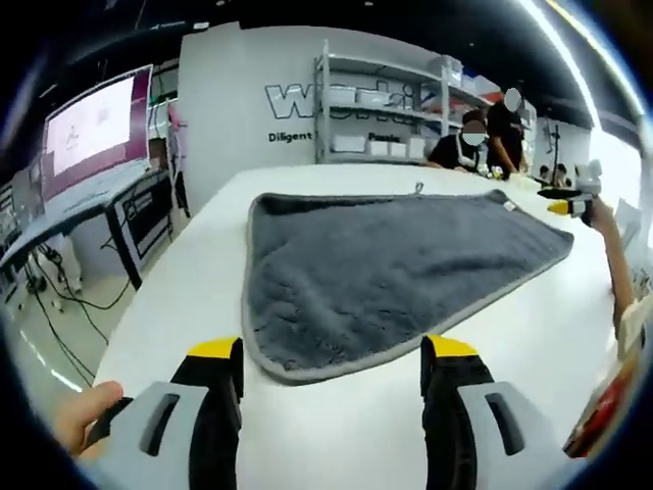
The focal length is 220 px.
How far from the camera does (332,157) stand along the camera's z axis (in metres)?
2.187

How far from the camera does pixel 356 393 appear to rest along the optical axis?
0.116 metres

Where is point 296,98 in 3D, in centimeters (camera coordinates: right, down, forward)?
(-41.7, -179.2, 218.6)

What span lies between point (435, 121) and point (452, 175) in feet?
7.789

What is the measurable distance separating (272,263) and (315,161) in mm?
2637

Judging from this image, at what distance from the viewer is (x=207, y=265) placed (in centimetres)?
23.9

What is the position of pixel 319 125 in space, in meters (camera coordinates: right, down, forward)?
(-0.131, -1.471, 2.363)

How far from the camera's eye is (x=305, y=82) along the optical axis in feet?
6.905

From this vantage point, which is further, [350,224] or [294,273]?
[350,224]

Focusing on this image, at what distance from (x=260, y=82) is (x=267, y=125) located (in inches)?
23.18

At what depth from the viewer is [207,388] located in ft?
0.219

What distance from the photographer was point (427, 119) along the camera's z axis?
252.5cm

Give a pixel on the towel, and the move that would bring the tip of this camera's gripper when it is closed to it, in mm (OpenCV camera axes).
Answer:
[388, 265], offset (67, -27, 112)

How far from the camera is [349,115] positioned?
7.975 ft

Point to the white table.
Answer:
(204, 255)

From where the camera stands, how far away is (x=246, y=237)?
31.1 centimetres

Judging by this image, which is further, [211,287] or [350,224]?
[350,224]

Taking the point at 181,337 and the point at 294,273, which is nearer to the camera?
the point at 181,337

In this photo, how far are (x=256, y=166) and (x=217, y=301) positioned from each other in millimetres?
2594
